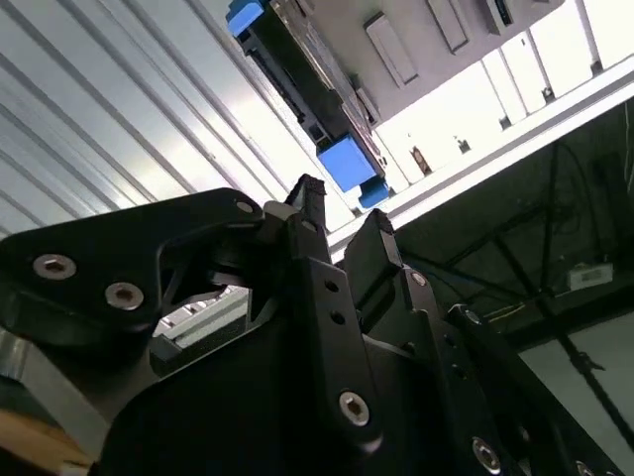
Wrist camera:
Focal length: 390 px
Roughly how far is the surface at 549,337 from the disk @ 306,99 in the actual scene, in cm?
about 174.5 cm
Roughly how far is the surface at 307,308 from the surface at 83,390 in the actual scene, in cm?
about 4.1 cm
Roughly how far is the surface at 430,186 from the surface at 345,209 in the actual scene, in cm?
about 8.7 cm
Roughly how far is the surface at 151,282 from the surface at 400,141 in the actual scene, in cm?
about 32.3 cm
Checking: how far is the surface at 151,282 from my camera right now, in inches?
about 2.9 in
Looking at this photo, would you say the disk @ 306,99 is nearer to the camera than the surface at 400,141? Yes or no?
yes
